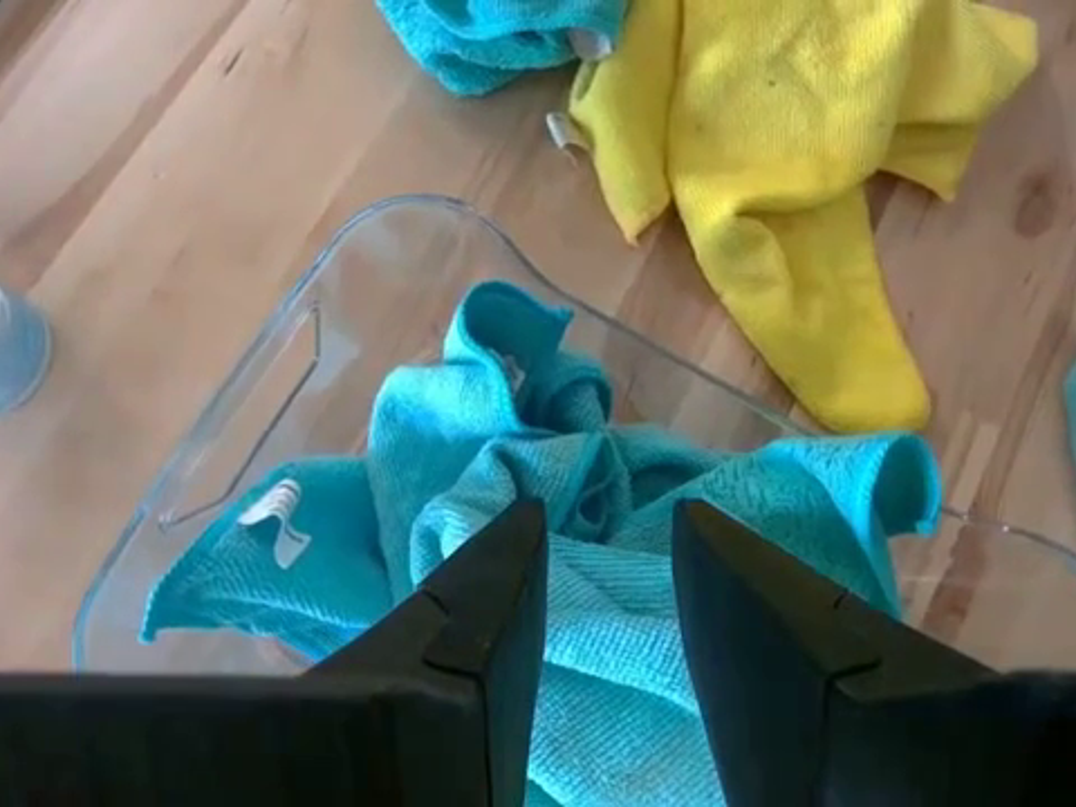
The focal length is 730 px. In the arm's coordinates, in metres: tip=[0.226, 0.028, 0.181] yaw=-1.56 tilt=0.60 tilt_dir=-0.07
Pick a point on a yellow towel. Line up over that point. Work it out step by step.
Yellow towel: at (758, 99)
Where the gripper would land: (568, 566)
Error right in the picture ≈ 0.089 m
Error up in the picture ≈ 0.201 m
Picture right, in the arm's axes = (cos(yaw), sin(yaw)) = (cos(-1.56), sin(-1.56)) = (0.011, -1.000)
Picture up, in the arm's axes = (-sin(yaw), cos(yaw)) = (1.000, 0.011)
Move = error right * picture right + error up * picture up = 0.089 * (0.011, -1.000) + 0.201 * (1.000, 0.011) = (0.202, -0.087) m
Goal = tip + move = (0.226, 0.028) + (0.202, -0.087) = (0.428, -0.059) m
Distance to move = sqrt(0.202^2 + (-0.087)^2) = 0.220 m
Lined up already (within 0.02 m)? 0.220 >= 0.02, so no
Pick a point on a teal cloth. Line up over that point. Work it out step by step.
Teal cloth: at (489, 436)
Where the gripper would land: (568, 566)
Error right in the picture ≈ -0.025 m
Error up in the picture ≈ 0.041 m
Picture right, in the arm's axes = (cos(yaw), sin(yaw)) = (cos(-1.56), sin(-1.56)) = (0.011, -1.000)
Picture up, in the arm's axes = (-sin(yaw), cos(yaw)) = (1.000, 0.011)
Move = error right * picture right + error up * picture up = -0.025 * (0.011, -1.000) + 0.041 * (1.000, 0.011) = (0.041, 0.025) m
Goal = tip + move = (0.226, 0.028) + (0.041, 0.025) = (0.267, 0.053) m
Distance to move = sqrt(0.041^2 + 0.025^2) = 0.048 m
Lined up already (within 0.02 m)? 0.048 >= 0.02, so no
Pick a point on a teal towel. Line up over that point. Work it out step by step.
Teal towel: at (480, 41)
Where the gripper would land: (568, 566)
Error right in the picture ≈ -0.031 m
Error up in the picture ≈ 0.206 m
Picture right, in the arm's axes = (cos(yaw), sin(yaw)) = (cos(-1.56), sin(-1.56)) = (0.011, -1.000)
Picture up, in the arm's axes = (-sin(yaw), cos(yaw)) = (1.000, 0.011)
Move = error right * picture right + error up * picture up = -0.031 * (0.011, -1.000) + 0.206 * (1.000, 0.011) = (0.206, 0.033) m
Goal = tip + move = (0.226, 0.028) + (0.206, 0.033) = (0.432, 0.061) m
Distance to move = sqrt(0.206^2 + 0.033^2) = 0.209 m
Lined up already (within 0.02 m)? 0.209 >= 0.02, so no
